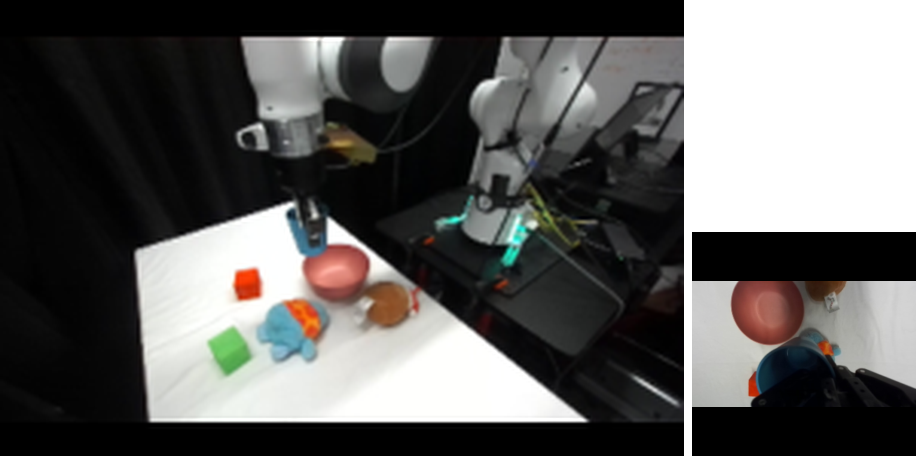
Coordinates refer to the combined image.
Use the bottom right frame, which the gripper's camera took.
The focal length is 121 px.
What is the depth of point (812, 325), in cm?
35.9
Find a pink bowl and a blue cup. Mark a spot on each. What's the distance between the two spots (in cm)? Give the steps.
Pink bowl: pixel (767, 311), depth ~ 34.4 cm
Blue cup: pixel (789, 368), depth ~ 17.7 cm
Gap across the image ~ 15.5 cm
Depth gap = 34.4 - 17.7 = 16.7 cm
Distance = sqrt(gap across the image**2 + depth gap**2) = sqrt(15.5**2 + 16.7**2) = 22.8 cm
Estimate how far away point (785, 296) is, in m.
0.329
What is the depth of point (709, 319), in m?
0.353
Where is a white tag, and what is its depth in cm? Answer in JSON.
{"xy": [832, 301], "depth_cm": 27.9}
